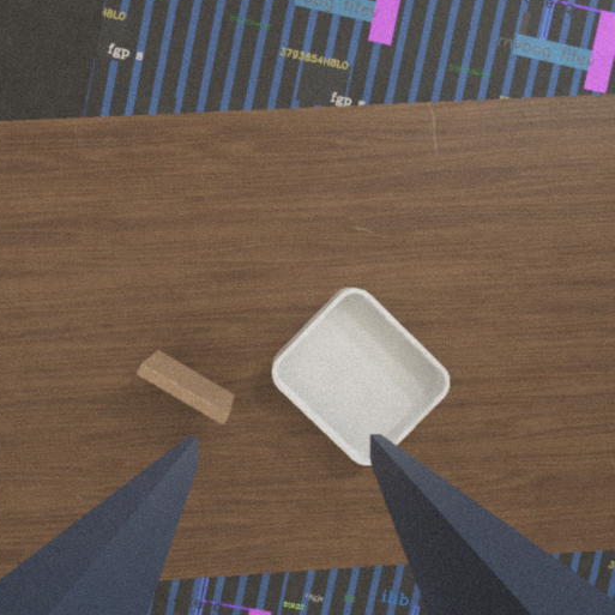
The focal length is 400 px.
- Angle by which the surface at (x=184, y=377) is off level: 90 degrees
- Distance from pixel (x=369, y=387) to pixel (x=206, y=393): 5 in
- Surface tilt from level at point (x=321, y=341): 0 degrees
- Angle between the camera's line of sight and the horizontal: 82 degrees
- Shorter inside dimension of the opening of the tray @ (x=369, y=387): 3 in
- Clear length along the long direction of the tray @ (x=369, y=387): 4 in
